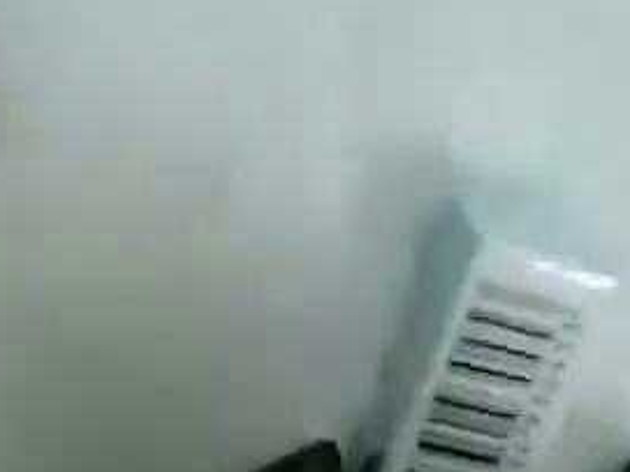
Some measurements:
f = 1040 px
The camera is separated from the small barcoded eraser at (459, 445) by 11.8 centimetres.
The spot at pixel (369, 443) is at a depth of 13.0 centimetres.
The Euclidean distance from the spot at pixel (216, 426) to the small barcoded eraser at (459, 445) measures 3.1 centimetres.
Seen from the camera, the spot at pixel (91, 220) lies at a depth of 12.2 centimetres.
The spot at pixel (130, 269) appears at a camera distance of 12.3 centimetres.
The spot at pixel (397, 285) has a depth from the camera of 12.2 centimetres.
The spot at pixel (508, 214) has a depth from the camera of 11.7 centimetres.
